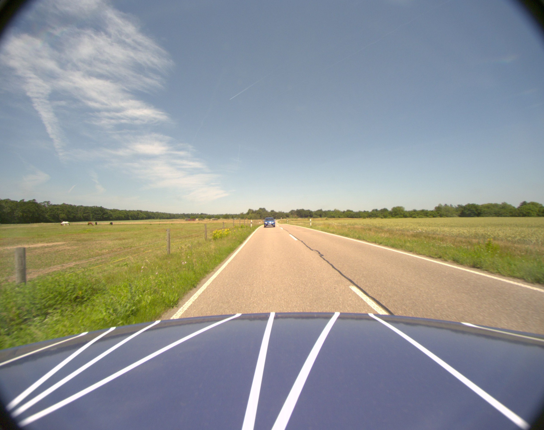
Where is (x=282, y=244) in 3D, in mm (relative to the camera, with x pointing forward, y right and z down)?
(11176, 570, 1590)

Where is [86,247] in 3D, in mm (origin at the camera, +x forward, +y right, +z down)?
(14977, -14589, 2402)

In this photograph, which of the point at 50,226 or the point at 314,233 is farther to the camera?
the point at 50,226

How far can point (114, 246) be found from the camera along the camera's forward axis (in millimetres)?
15355

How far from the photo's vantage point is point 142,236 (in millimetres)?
20745

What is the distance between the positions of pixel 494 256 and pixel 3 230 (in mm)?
87687

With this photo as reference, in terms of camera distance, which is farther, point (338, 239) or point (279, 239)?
point (279, 239)

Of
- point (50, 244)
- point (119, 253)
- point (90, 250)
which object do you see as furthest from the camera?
point (50, 244)

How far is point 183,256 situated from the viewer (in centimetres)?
829

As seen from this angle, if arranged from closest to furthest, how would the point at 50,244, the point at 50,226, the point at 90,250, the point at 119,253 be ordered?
the point at 119,253, the point at 90,250, the point at 50,244, the point at 50,226

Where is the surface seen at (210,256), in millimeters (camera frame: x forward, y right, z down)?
(7570, -2465, 1542)

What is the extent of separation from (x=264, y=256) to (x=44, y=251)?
705 inches

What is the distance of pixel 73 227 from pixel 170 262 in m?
67.5

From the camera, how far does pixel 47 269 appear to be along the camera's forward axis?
9.04 meters

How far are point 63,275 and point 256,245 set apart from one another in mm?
8404

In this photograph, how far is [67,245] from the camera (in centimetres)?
1648

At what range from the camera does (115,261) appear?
32.4 feet

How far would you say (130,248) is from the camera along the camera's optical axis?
1399cm

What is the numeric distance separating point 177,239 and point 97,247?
5.64 metres

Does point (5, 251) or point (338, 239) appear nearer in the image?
point (338, 239)

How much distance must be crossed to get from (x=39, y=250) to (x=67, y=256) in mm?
5545

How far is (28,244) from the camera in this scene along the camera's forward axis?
18567 millimetres

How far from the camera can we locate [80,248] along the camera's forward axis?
1478 cm
